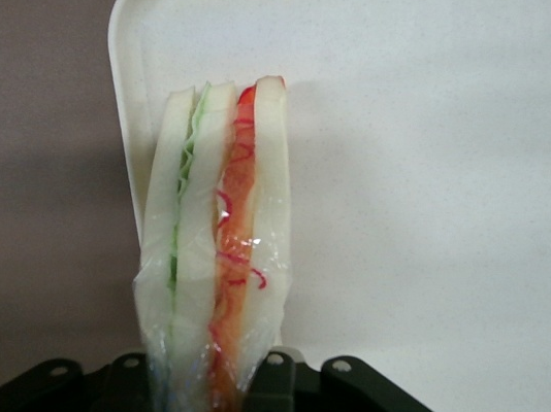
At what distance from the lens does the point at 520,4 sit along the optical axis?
171 millimetres

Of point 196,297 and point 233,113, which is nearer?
point 196,297

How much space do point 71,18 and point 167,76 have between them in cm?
5.1

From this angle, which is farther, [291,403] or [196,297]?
[196,297]

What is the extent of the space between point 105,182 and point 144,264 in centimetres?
9.3

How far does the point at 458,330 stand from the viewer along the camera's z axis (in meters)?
0.210

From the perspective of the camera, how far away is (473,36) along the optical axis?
0.175 m

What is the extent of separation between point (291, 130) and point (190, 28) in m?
0.065

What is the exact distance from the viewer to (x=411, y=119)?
0.606 ft

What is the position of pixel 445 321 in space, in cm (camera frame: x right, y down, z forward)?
(8.8, 6.0, 20.9)

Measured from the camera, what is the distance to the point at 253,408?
0.090 meters

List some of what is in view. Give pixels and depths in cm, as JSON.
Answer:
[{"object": "cream tray", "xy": [427, 153], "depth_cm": 18.8}, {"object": "sandwich", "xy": [216, 256], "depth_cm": 11.8}]

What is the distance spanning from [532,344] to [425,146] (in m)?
0.121

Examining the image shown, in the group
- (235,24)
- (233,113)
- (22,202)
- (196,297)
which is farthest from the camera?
(22,202)

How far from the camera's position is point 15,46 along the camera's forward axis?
183 millimetres

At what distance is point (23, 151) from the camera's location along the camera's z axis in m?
0.196

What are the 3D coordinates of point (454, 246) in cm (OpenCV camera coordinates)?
(8.8, 2.0, 19.9)

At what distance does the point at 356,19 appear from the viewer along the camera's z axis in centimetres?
17.5
